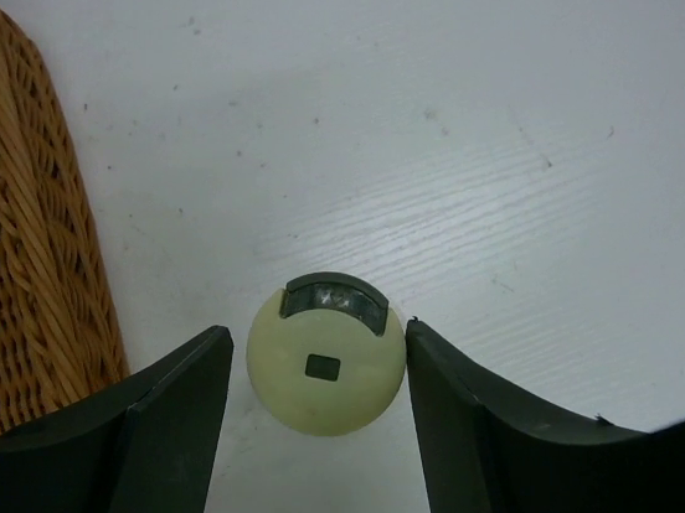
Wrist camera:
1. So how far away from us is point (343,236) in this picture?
255 mm
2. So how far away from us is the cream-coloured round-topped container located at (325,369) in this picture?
135 mm
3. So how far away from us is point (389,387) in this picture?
135 mm
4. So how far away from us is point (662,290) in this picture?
243 mm
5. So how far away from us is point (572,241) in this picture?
249 mm
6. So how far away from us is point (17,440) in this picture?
63 mm
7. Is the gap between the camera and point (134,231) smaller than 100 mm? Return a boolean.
False
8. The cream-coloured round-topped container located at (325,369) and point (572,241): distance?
172 mm
